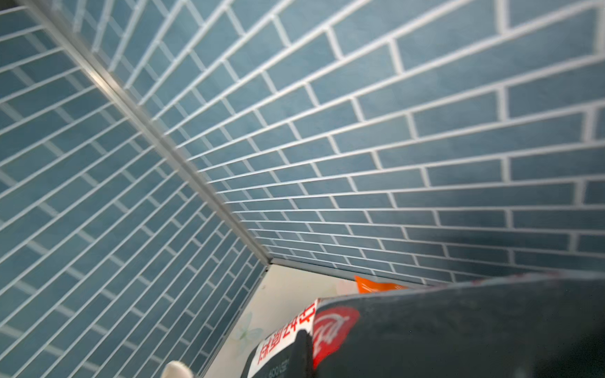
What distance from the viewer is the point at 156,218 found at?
648mm

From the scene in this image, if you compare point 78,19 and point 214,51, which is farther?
point 78,19

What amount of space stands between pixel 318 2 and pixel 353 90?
0.331ft

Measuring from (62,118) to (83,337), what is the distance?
1.517ft

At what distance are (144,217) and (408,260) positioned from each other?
2.208 feet

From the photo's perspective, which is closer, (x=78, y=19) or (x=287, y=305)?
(x=78, y=19)

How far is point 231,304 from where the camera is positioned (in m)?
0.785

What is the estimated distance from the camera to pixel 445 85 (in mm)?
272

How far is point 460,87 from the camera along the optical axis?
0.266 metres

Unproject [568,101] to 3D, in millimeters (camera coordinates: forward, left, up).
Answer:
(229, -258, 79)

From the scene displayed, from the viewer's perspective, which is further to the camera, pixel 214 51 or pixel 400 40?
pixel 214 51

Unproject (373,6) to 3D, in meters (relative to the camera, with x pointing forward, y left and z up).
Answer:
(0.255, -0.074, 0.178)

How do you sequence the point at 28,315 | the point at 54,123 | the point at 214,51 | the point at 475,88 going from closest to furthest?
the point at 475,88
the point at 214,51
the point at 28,315
the point at 54,123

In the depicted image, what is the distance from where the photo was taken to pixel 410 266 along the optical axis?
519 mm

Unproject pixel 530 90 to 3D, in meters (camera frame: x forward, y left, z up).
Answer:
(0.239, -0.229, 0.092)

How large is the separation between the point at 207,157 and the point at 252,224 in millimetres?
254

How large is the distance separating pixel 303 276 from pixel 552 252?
0.560 m

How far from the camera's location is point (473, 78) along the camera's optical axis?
0.256 m

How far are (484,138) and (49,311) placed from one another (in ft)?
2.745

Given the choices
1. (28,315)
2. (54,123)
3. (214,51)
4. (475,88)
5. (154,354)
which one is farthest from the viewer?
(154,354)

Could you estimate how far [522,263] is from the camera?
0.360 metres

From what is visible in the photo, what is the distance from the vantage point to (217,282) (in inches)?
29.83

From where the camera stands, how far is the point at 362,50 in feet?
0.943
